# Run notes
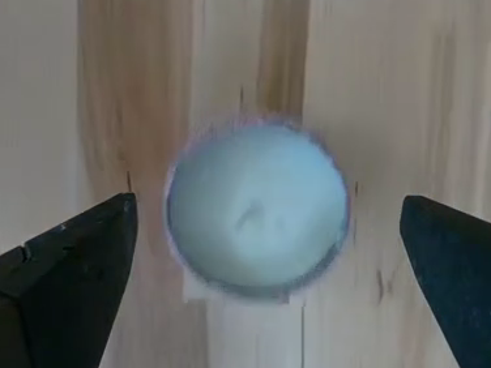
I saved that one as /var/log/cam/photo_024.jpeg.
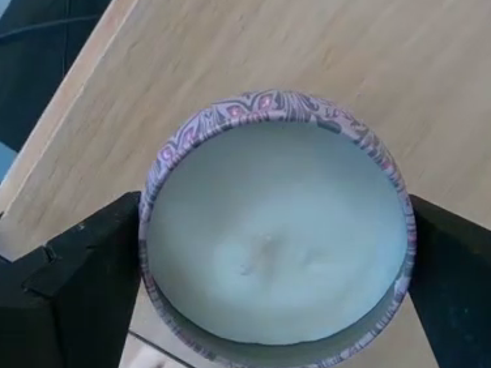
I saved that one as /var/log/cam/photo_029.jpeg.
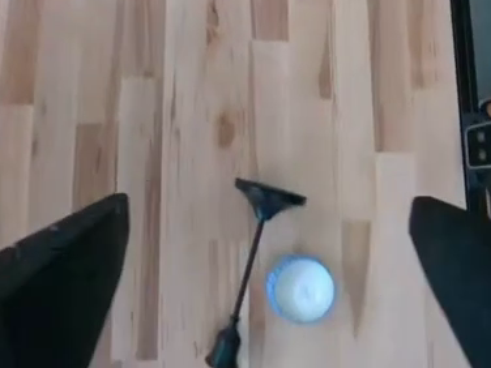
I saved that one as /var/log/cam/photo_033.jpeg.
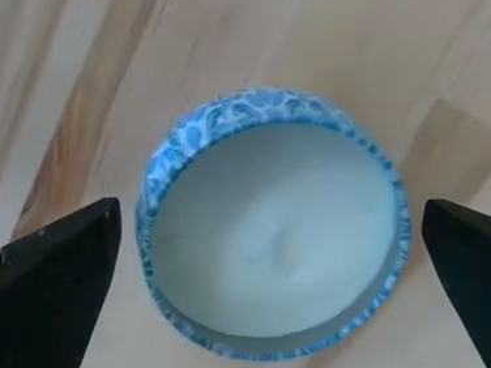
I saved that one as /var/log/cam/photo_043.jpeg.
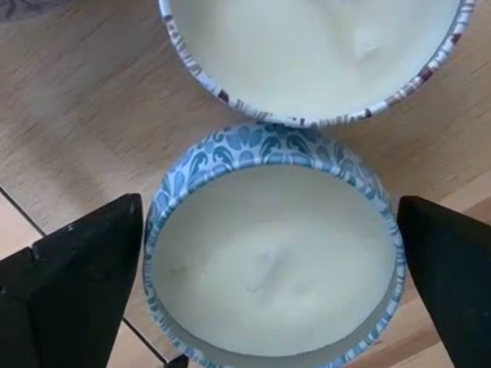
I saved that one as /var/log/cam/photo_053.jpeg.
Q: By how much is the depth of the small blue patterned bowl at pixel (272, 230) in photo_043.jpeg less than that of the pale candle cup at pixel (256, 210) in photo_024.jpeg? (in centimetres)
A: 3.6
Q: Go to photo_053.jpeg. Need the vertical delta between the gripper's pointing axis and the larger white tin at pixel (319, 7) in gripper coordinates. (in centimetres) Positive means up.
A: +5.3
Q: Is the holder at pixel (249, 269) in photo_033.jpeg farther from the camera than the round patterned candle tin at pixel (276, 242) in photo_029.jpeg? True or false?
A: True
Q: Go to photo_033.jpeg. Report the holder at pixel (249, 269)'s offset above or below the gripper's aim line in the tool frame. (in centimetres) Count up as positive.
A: -20.5
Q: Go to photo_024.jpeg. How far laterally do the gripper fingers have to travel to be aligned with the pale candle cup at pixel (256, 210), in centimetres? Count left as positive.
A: +0.2
